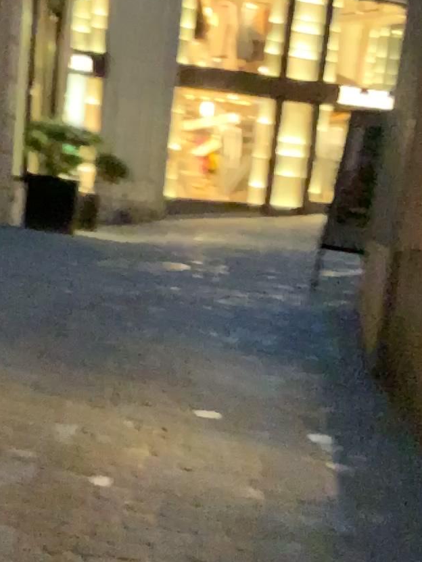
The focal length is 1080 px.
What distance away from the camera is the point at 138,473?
361cm

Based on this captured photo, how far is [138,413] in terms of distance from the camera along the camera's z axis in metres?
4.24

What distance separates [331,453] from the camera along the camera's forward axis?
3.97 meters

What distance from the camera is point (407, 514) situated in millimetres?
3436
